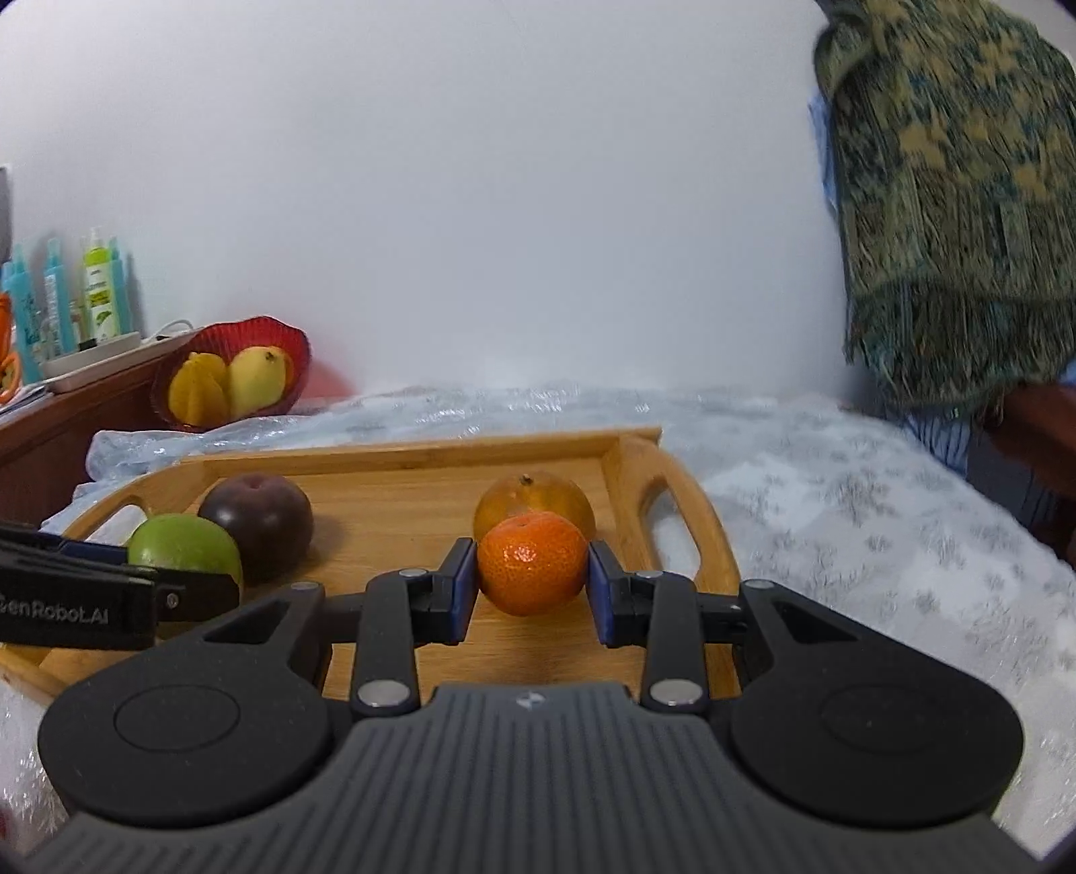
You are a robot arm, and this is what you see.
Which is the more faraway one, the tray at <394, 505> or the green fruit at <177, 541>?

The tray is further.

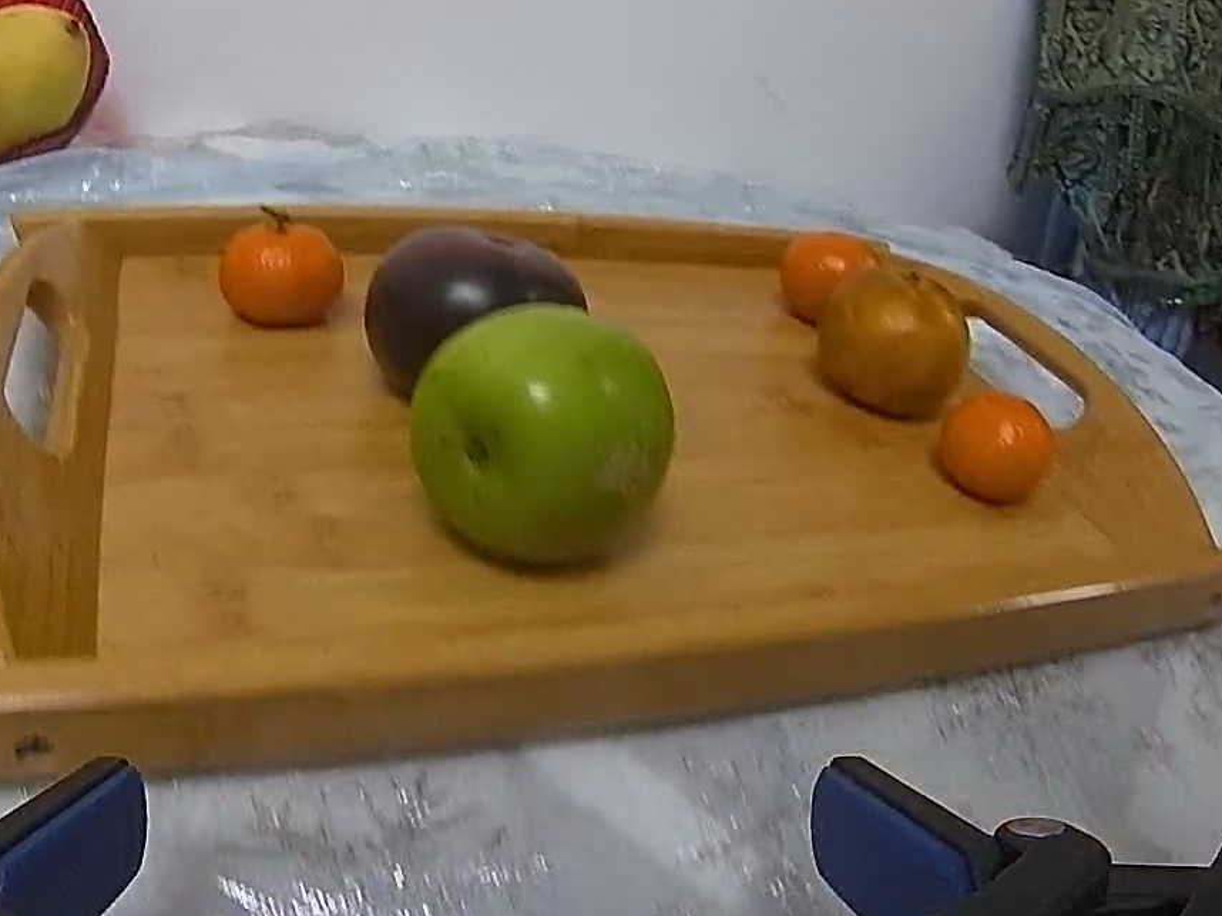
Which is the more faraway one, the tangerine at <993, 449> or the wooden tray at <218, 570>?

The tangerine is further.

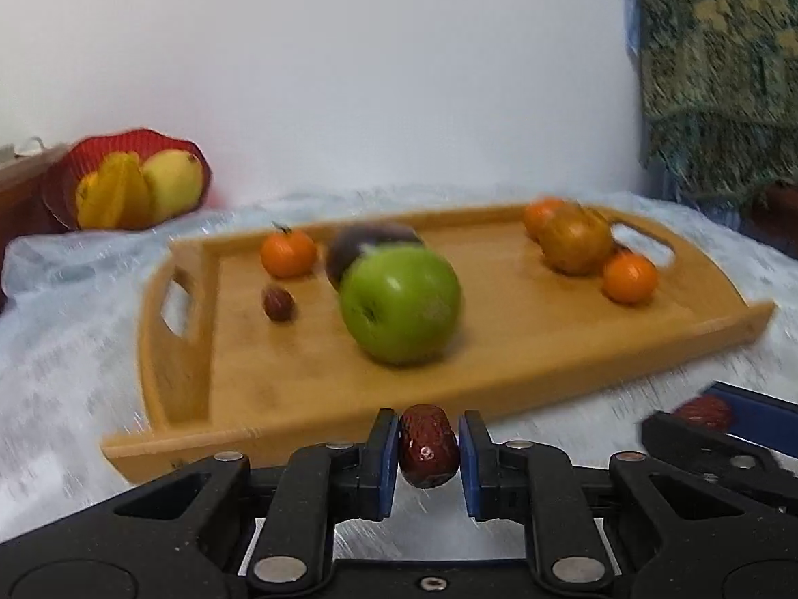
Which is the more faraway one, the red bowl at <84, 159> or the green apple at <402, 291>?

The red bowl is further.

